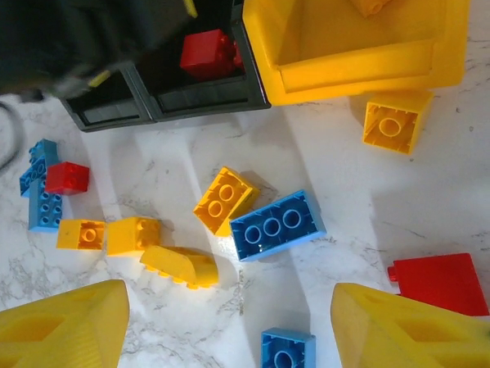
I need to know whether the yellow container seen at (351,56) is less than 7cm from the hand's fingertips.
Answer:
No
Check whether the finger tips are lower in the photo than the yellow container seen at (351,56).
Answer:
Yes
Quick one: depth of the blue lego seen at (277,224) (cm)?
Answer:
23.3cm
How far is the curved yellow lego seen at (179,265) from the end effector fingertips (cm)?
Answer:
16.9cm
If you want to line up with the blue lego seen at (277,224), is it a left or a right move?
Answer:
Right
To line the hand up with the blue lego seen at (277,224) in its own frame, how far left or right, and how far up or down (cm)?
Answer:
3.4cm right / 5.9cm down
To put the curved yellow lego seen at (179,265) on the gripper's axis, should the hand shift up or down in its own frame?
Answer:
Down
